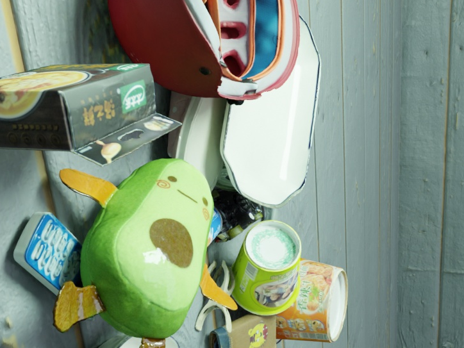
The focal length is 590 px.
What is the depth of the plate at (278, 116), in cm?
75.2
